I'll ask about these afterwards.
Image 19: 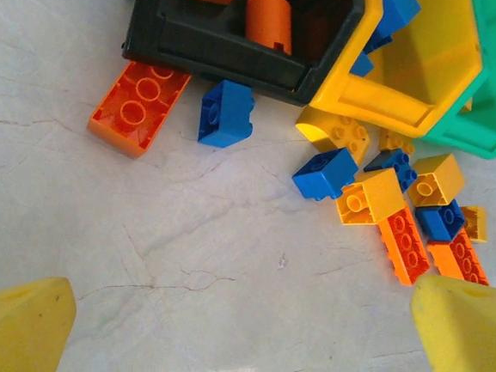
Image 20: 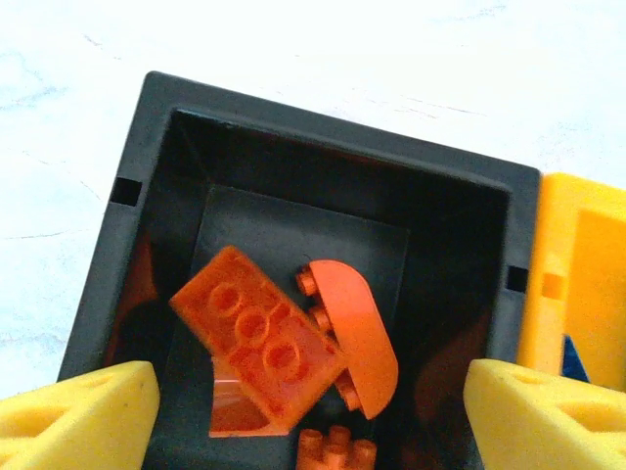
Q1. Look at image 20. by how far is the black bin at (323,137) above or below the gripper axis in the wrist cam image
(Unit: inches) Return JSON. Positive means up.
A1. {"up_in": 1.9}

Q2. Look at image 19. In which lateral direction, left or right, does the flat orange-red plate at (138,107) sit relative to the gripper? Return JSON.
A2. {"answer": "left"}

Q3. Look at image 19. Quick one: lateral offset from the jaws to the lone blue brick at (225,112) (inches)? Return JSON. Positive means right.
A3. {"right_in": -0.3}

